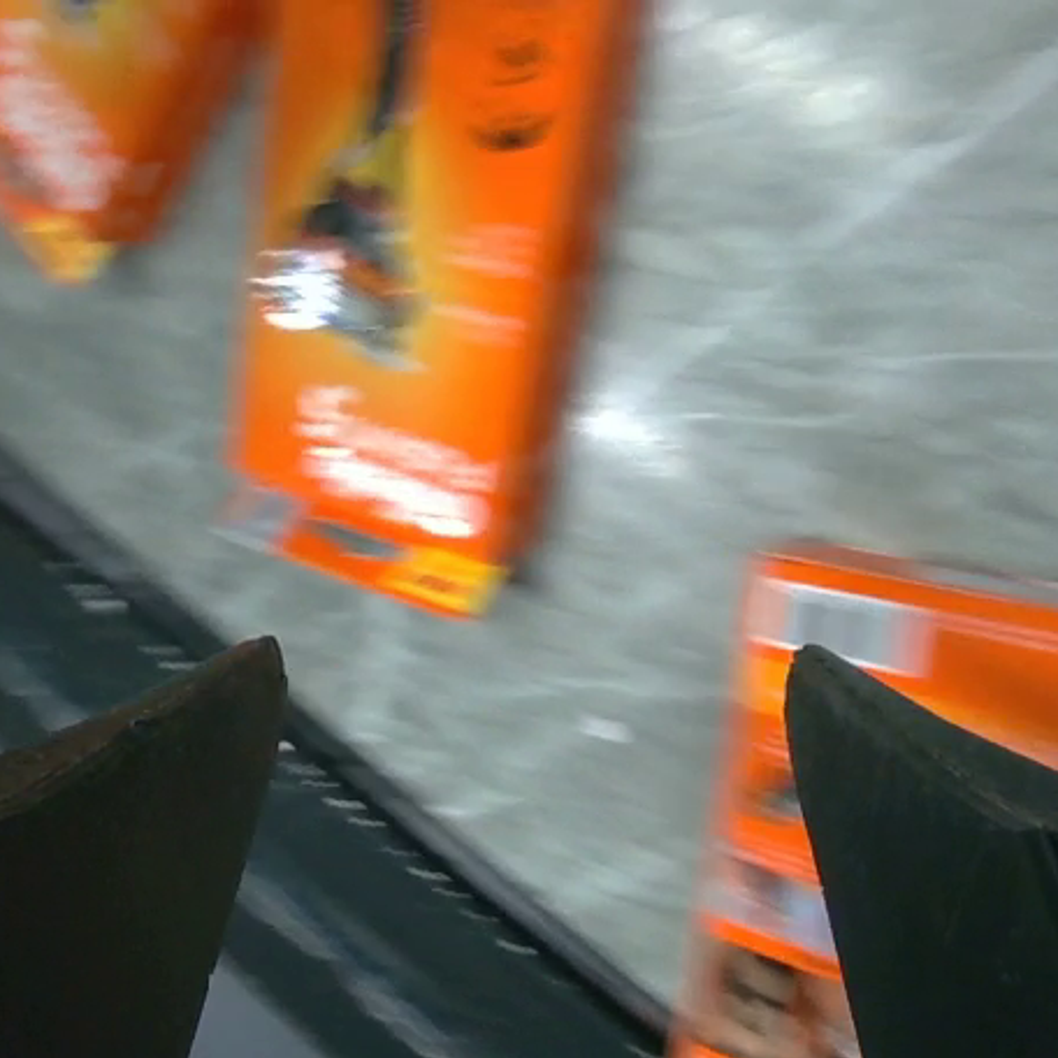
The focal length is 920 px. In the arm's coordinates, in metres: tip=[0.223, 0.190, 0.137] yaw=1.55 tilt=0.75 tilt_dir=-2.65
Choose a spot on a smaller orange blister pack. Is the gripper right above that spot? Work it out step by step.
Smaller orange blister pack: at (1049, 671)
Going straight down, the gripper lands at: (729, 523)
Gap right in the image: about 0.084 m
Gap up in the image: about -0.023 m
Image right, in the arm's axes = (cos(yaw), sin(yaw)) = (cos(1.55), sin(1.55)) = (0.021, 1.000)
Image up, in the arm's axes = (-sin(yaw), cos(yaw)) = (-1.000, 0.021)
Move = gap right * image right + gap up * image up = 0.084 * (0.021, 1.000) + (-0.023) * (-1.000, 0.021) = (0.025, 0.084) m
New position = tip + move = (0.223, 0.190) + (0.025, 0.084) = (0.248, 0.274) m
Length of the move = sqrt(0.025^2 + 0.084^2) = 0.088 m
Lined up (within 0.02 m)? 0.088 >= 0.02, so no
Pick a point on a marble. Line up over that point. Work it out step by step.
Marble: at (943, 288)
Going straight down, the gripper lands at: (729, 523)
Gap right in the image: about 0.052 m
Gap up in the image: about 0.064 m
Image right, in the arm's axes = (cos(yaw), sin(yaw)) = (cos(1.55), sin(1.55)) = (0.021, 1.000)
Image up, in the arm's axes = (-sin(yaw), cos(yaw)) = (-1.000, 0.021)
Move = gap right * image right + gap up * image up = 0.052 * (0.021, 1.000) + 0.064 * (-1.000, 0.021) = (-0.063, 0.053) m
New position = tip + move = (0.223, 0.190) + (-0.063, 0.053) = (0.160, 0.243) m
Length of the move = sqrt((-0.063)^2 + 0.053^2) = 0.082 m
Lined up already (within 0.02 m)? 0.082 >= 0.02, so no
